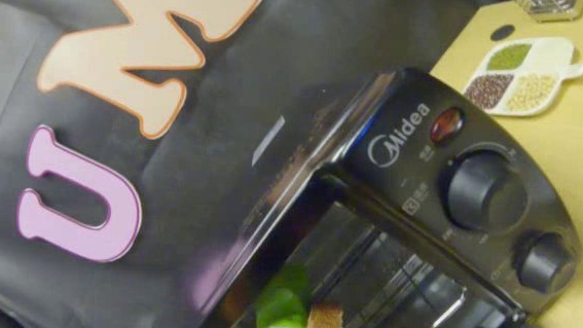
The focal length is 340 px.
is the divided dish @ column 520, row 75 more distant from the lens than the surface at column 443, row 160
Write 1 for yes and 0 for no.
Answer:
1
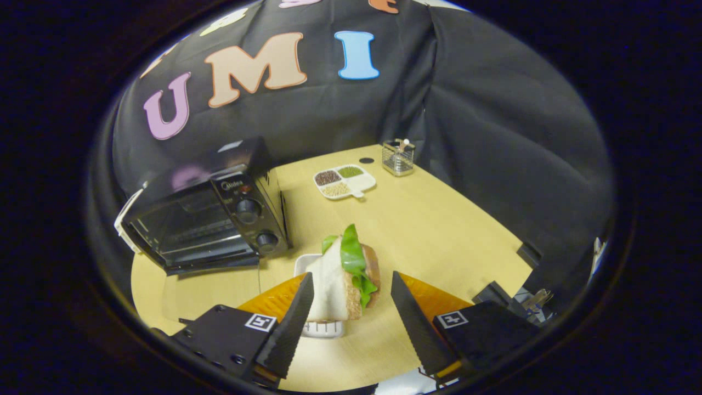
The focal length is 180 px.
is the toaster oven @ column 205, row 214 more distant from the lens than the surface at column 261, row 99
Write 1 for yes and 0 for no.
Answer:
0
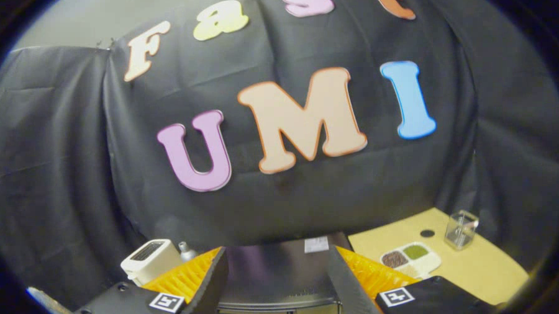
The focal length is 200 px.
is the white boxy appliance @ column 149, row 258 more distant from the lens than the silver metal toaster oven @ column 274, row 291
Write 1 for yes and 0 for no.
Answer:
1
